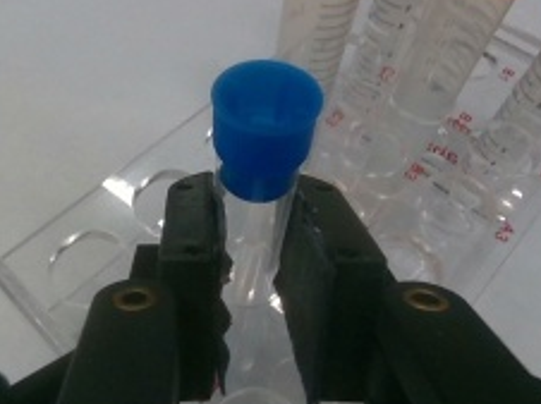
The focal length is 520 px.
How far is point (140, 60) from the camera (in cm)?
25.0
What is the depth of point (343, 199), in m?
0.091
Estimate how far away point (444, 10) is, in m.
0.113
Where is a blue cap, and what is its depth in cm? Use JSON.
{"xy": [266, 94], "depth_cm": 6.5}
